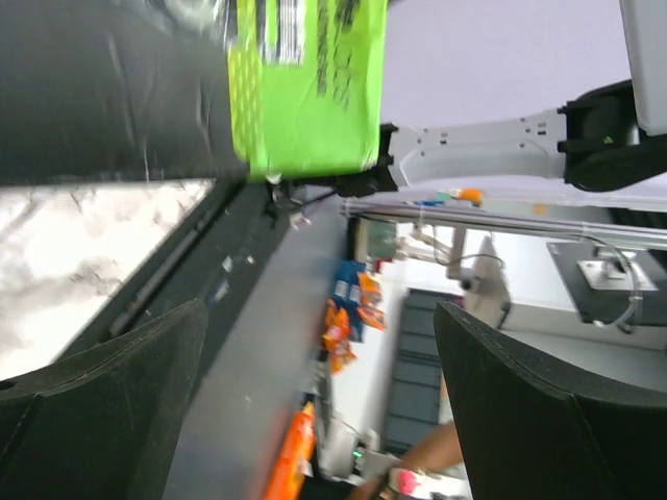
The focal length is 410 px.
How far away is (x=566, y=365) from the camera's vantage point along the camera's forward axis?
8.6 centimetres

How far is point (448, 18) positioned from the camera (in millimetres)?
687

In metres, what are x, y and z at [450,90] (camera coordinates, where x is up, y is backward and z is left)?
(0.310, -0.762, -0.215)

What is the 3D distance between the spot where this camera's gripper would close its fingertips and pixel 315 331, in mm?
713

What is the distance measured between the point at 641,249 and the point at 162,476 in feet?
3.195

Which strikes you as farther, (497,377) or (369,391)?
(369,391)

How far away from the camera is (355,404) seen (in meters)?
2.450

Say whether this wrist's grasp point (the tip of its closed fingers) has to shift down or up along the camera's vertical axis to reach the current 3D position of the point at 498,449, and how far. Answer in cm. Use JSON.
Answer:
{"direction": "down", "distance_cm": 2.5}

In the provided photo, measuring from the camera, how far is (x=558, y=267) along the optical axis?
2.952ft

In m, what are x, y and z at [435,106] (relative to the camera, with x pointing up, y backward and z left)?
(0.288, -0.789, -0.192)

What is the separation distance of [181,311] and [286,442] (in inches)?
26.72

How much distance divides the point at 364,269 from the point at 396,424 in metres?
1.734

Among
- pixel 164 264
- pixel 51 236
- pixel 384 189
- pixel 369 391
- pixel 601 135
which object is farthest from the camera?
pixel 369 391

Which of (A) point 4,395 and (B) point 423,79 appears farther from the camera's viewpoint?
(B) point 423,79

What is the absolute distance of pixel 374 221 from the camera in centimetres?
105.4

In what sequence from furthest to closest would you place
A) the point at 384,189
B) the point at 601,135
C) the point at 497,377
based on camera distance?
the point at 384,189 > the point at 601,135 > the point at 497,377

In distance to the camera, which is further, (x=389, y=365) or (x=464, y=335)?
(x=389, y=365)

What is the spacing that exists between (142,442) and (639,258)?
1006mm

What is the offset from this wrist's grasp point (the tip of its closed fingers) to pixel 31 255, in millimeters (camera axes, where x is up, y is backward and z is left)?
(18, -58, 150)

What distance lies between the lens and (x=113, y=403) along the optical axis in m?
0.087

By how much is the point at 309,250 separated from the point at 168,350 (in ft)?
1.995

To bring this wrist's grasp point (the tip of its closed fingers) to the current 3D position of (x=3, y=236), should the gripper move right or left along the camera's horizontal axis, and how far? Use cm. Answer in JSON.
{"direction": "left", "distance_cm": 15.2}

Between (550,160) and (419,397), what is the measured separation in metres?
2.302

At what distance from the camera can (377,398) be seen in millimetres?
2487

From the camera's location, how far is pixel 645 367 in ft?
9.117

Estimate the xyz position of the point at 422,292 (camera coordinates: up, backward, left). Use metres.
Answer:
(-0.282, -3.105, -0.656)

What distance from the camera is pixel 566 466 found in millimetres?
65
